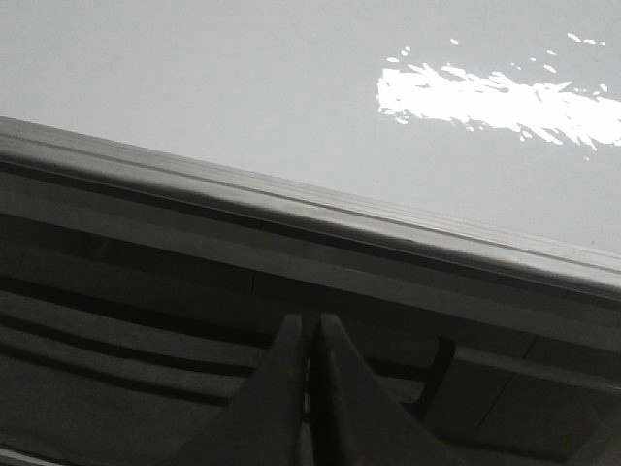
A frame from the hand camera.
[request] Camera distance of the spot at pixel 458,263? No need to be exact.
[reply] 239 mm.
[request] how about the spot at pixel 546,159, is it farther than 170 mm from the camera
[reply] Yes.
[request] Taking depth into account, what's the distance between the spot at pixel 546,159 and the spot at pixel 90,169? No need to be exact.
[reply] 231 mm.
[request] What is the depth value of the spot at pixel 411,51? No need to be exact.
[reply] 259 mm.
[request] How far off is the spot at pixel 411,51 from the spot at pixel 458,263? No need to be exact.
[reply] 115 mm.
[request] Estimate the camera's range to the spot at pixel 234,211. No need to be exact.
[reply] 237 mm.
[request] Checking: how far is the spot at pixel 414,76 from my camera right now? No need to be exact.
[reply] 256 mm.
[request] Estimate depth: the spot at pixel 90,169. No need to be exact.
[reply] 238 mm.
